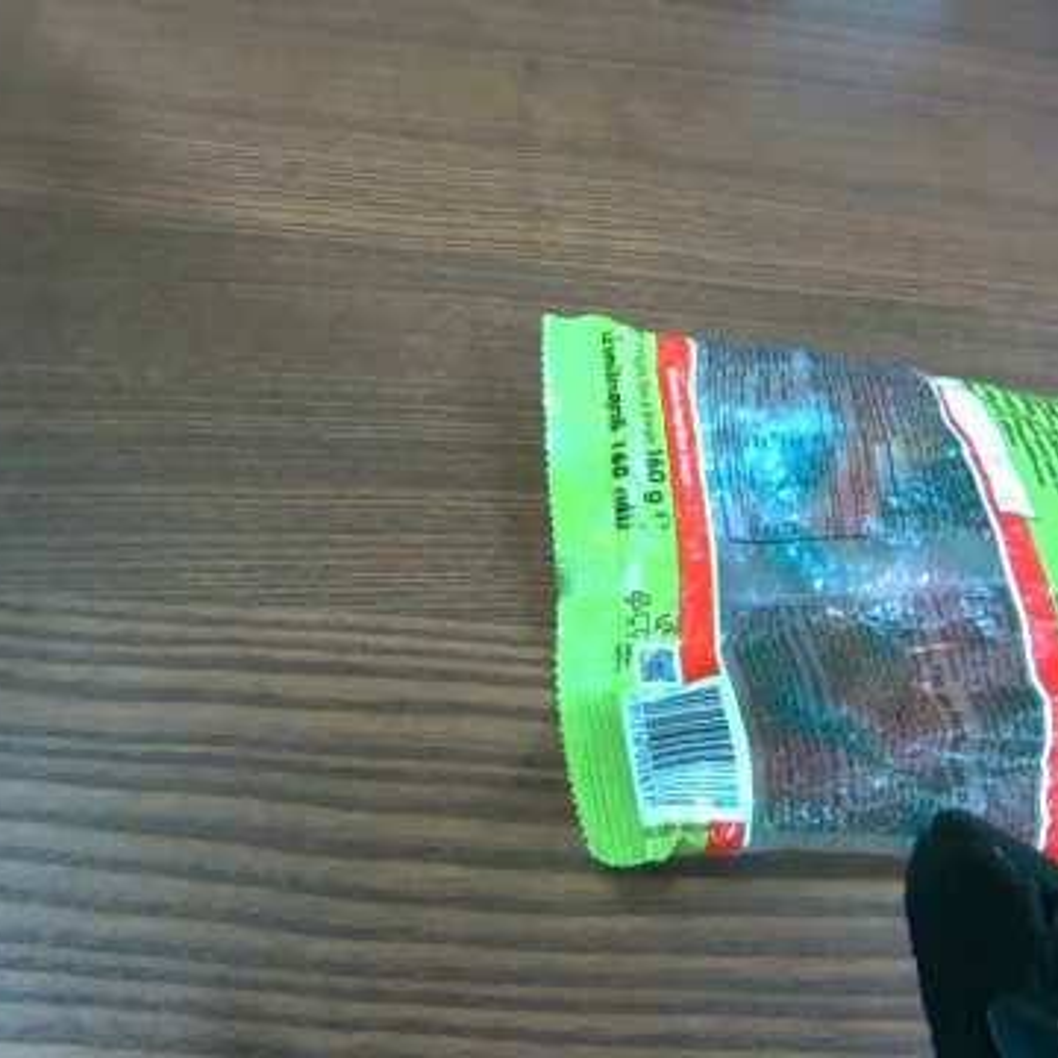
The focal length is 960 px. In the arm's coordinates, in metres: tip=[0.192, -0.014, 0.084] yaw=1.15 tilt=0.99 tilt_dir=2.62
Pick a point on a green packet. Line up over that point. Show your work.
Green packet: pixel (915, 598)
Where the gripper would land: (339, 973)
Offset right in the image: about 0.121 m
Offset up in the image: about 0.076 m
Image right, in the arm's axes = (cos(yaw), sin(yaw)) = (cos(1.15), sin(1.15)) = (0.408, 0.913)
Image up, in the arm's axes = (-sin(yaw), cos(yaw)) = (-0.913, 0.408)
Move = offset right * image right + offset up * image up = 0.121 * (0.408, 0.913) + 0.076 * (-0.913, 0.408) = (-0.020, 0.141) m
Goal = tip + move = (0.192, -0.014) + (-0.020, 0.141) = (0.172, 0.127) m
Length of the move = sqrt((-0.020)^2 + 0.141^2) = 0.142 m
Already lined up (within 0.02 m)? 0.142 >= 0.02, so no
